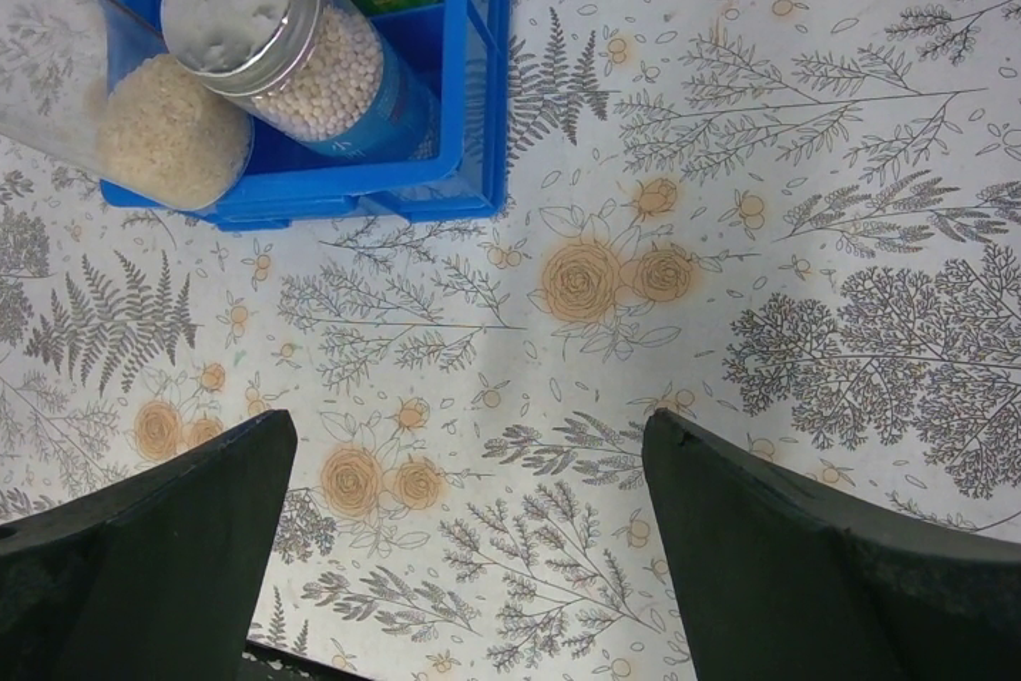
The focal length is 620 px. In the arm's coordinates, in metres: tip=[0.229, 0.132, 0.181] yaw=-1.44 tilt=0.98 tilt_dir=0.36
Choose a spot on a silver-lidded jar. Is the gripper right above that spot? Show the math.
Silver-lidded jar: pixel (292, 54)
Spot straight below the gripper: (582, 404)
Error right in the image ≈ -0.074 m
Error up in the image ≈ 0.122 m
Image right, in the arm's axes = (cos(yaw), sin(yaw)) = (cos(-1.44), sin(-1.44)) = (0.130, -0.991)
Image up, in the arm's axes = (-sin(yaw), cos(yaw)) = (0.991, 0.130)
Move = error right × image right + error up × image up = -0.074 × (0.130, -0.991) + 0.122 × (0.991, 0.130) = (0.111, 0.089) m
New position = tip + move = (0.229, 0.132) + (0.111, 0.089) = (0.340, 0.221) m
Distance to move = √(0.111² + 0.089²) = 0.142 m
Lined up (within 0.02 m)? 0.142 ≥ 0.02, so no
